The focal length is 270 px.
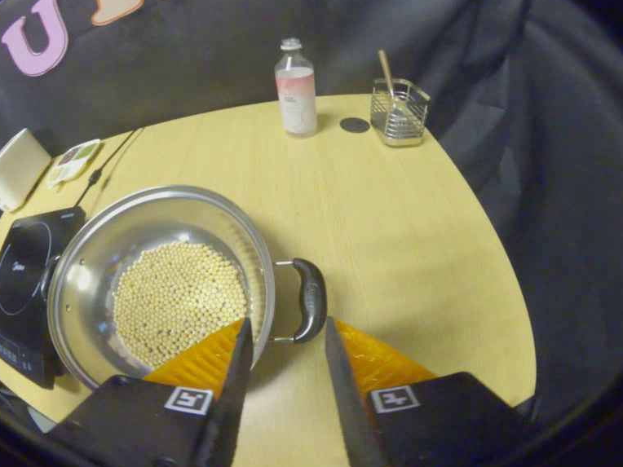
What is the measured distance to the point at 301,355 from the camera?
240 mm

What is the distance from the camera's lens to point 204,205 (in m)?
0.264

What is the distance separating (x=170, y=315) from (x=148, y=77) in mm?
534

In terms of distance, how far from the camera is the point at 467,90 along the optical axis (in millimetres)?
506

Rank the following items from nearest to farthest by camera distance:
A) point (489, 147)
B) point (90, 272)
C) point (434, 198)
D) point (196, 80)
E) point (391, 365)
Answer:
point (391, 365)
point (90, 272)
point (434, 198)
point (196, 80)
point (489, 147)

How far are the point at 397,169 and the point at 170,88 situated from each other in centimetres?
50.5

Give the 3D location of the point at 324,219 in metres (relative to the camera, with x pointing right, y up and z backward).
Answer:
(0.016, 0.020, -0.333)

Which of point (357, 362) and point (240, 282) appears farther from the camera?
point (240, 282)

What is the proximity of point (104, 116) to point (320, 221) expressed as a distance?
607 mm

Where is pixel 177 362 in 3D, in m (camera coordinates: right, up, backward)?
(-0.058, -0.067, -0.093)

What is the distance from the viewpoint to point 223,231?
11.12 inches

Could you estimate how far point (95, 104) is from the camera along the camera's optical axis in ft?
1.275

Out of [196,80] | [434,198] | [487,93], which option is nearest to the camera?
[434,198]

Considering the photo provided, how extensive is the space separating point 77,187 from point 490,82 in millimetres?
1065

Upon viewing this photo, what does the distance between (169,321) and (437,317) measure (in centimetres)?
30.3

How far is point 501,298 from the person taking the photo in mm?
254

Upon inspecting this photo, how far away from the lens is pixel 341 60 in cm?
43.9

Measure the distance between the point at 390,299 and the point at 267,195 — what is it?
226 millimetres

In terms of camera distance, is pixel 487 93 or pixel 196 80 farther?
pixel 487 93

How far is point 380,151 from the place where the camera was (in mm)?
407

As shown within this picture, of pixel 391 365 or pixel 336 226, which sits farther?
pixel 336 226

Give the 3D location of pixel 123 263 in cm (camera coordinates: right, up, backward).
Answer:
(-24.9, -5.1, -28.3)

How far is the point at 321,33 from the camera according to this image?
373 mm
